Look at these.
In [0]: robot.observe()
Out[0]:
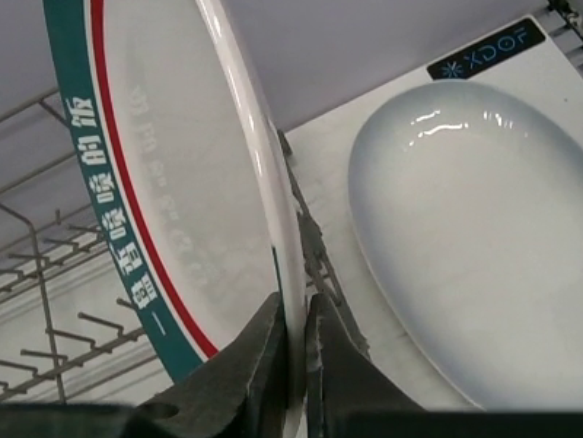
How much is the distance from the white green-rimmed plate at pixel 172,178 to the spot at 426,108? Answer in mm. 338 mm
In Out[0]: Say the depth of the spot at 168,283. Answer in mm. 249 mm
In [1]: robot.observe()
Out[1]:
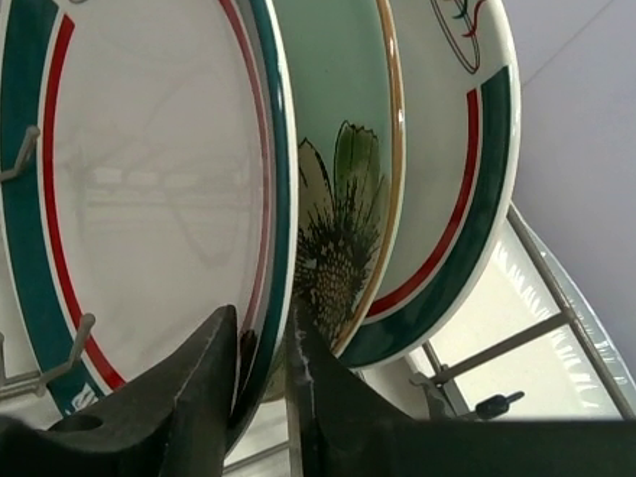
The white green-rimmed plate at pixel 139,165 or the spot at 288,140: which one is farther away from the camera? The white green-rimmed plate at pixel 139,165
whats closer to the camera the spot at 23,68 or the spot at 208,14 The spot at 208,14
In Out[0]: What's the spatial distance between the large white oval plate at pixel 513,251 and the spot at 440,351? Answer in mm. 103 mm
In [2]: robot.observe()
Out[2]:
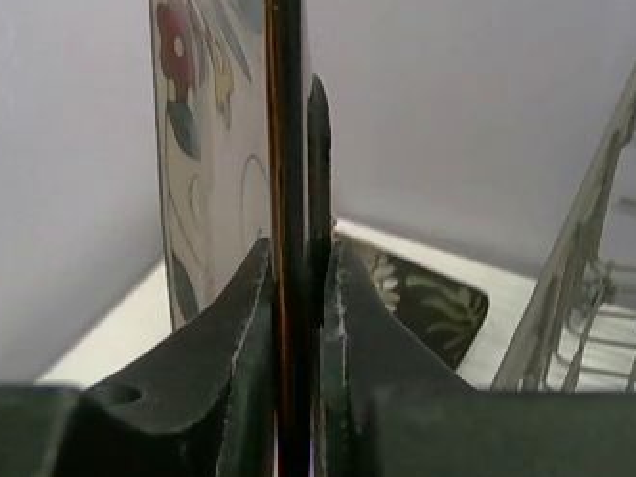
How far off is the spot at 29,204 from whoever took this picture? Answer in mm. 583 mm
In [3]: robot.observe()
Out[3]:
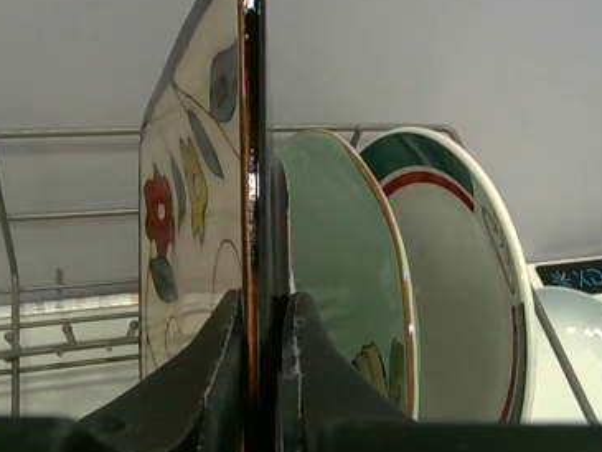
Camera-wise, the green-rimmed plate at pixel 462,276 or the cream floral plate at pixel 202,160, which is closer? The cream floral plate
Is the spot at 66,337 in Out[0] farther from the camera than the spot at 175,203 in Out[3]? Yes
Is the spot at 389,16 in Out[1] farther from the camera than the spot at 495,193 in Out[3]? No
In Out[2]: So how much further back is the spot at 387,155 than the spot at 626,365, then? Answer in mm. 99 mm
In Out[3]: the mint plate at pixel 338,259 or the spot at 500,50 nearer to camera The mint plate at pixel 338,259
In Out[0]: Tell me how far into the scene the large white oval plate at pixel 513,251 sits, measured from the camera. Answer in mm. 451 mm
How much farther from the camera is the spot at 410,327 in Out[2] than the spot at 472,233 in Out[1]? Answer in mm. 408 mm
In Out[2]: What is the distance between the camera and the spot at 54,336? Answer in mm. 653 mm
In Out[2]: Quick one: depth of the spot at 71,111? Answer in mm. 594 mm
